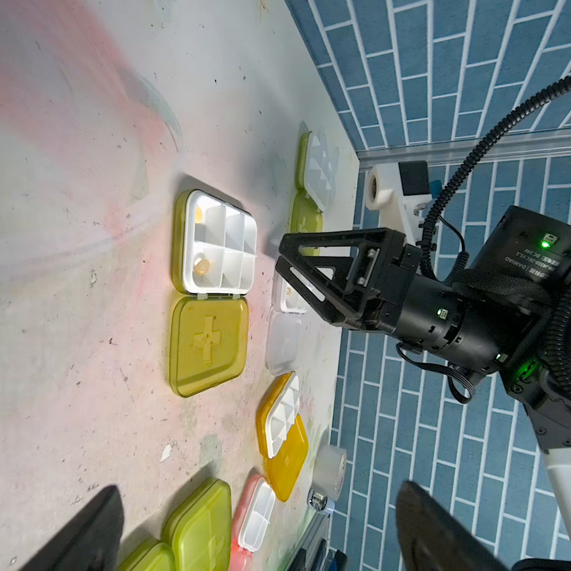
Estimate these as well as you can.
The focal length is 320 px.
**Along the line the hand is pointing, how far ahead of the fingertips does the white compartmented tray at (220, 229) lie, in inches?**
7.2 in forward.

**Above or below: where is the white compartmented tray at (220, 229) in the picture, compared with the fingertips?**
The white compartmented tray at (220, 229) appears above the fingertips in the picture.

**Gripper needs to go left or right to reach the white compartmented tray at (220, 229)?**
Left for the white compartmented tray at (220, 229).

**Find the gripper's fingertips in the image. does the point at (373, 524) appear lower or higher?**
In the image, the point at (373, 524) appears lower than the gripper's fingertips.

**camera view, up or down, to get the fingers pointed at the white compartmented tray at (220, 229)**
Up from the camera's view.

